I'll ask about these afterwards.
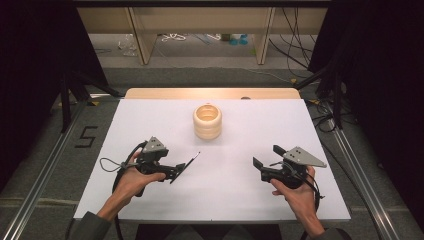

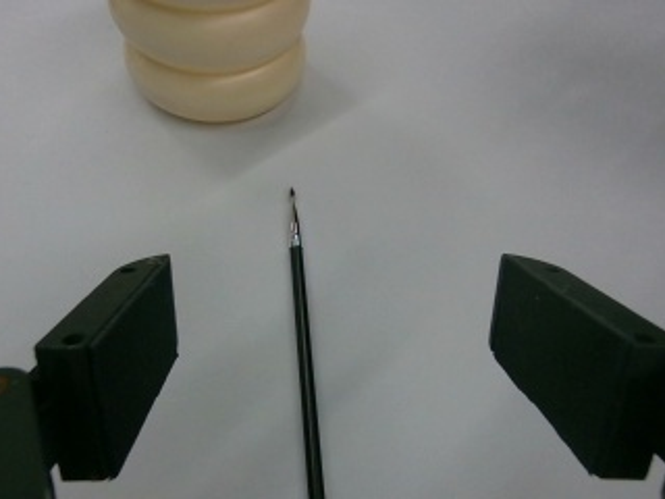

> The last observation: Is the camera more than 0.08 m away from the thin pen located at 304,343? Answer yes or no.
Yes
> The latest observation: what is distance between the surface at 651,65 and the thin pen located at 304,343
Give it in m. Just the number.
0.326
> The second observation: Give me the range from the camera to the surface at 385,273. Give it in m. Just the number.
0.214
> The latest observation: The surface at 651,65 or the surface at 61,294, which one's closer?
surface at 61,294
